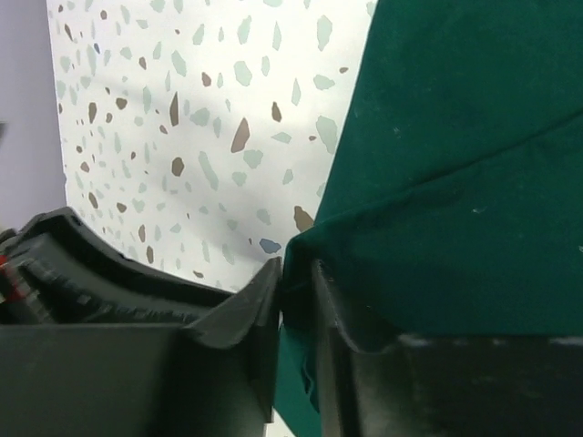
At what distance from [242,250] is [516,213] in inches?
7.31

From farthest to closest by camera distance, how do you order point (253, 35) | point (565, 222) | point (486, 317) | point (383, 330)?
point (253, 35) > point (486, 317) > point (565, 222) > point (383, 330)

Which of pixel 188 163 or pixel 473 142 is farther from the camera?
pixel 188 163

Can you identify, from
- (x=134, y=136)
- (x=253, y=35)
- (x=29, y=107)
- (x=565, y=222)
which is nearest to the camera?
(x=565, y=222)

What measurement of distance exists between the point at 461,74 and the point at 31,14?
45.3 centimetres

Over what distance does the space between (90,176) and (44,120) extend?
0.358ft

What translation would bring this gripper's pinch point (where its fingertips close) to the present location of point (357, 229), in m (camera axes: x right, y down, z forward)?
(0.030, -0.015, 0.025)

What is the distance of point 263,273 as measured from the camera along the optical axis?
12.3 cm

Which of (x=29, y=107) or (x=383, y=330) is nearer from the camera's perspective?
(x=383, y=330)

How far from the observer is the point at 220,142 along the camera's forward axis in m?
0.260

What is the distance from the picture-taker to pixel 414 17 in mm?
148

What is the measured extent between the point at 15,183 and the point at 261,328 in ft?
1.633

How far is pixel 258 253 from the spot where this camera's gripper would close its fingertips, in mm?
120

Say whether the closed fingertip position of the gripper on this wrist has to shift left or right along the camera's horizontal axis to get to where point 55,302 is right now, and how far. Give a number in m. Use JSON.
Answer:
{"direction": "left", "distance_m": 0.098}

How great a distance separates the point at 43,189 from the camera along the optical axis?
0.461m

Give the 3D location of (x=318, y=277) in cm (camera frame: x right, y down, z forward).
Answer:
(0.6, 1.8, 11.9)

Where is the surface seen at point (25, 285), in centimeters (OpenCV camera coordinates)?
(-10.6, 2.4, 13.8)

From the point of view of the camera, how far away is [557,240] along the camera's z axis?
0.468 feet

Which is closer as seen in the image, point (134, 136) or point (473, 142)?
point (473, 142)

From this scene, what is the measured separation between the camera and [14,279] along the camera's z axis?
0.446 ft

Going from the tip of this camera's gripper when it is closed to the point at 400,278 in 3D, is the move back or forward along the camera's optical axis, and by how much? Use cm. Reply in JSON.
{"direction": "forward", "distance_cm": 2.5}

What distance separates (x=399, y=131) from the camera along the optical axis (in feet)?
0.527

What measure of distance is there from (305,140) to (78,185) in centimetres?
33.2

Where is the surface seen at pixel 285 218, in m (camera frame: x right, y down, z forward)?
(-0.009, -0.004, 0.241)

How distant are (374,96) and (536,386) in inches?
5.99

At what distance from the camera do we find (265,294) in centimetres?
10.1

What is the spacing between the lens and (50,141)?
437mm
